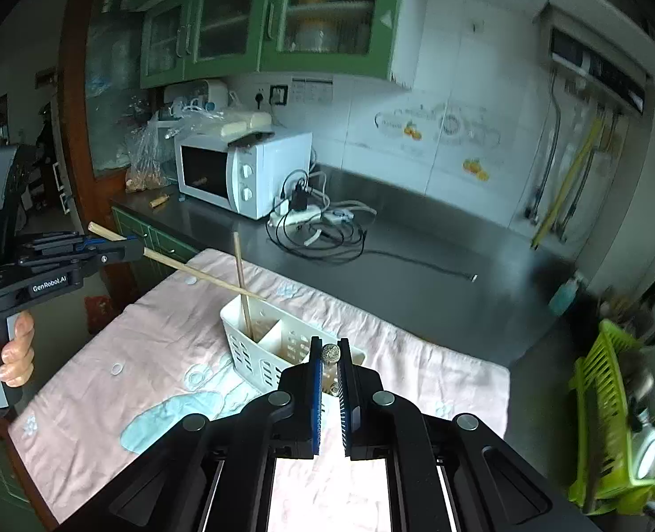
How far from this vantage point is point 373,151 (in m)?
0.922

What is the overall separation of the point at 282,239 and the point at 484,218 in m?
0.693

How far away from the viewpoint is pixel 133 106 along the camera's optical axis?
37.57 inches

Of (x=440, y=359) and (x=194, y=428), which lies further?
(x=440, y=359)

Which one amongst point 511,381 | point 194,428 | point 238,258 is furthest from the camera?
point 511,381

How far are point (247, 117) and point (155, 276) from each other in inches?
30.48

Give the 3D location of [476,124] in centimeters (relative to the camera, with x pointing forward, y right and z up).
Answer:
(70.2, 47.9, 46.2)

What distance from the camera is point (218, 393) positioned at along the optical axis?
0.388 m

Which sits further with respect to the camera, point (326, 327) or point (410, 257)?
point (410, 257)

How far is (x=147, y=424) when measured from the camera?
31.1 cm

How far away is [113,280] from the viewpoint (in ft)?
3.811

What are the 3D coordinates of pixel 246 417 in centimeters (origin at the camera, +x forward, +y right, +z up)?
(6.7, -2.3, -4.3)

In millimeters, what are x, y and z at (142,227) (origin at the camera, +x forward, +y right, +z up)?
(895, -729, 158)

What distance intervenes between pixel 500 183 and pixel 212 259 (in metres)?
0.920

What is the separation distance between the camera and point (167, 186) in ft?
3.411

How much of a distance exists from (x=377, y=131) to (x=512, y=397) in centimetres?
89.8

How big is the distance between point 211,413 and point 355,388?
38.3 centimetres

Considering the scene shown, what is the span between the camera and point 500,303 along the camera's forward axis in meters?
0.678

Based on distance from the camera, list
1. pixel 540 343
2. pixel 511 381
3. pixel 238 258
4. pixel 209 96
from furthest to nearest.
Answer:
pixel 209 96
pixel 540 343
pixel 511 381
pixel 238 258

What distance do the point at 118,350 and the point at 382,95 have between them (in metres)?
1.031

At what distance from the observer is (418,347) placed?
0.507 m

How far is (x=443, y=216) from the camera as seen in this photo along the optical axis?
909 millimetres

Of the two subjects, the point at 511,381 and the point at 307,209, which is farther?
the point at 307,209
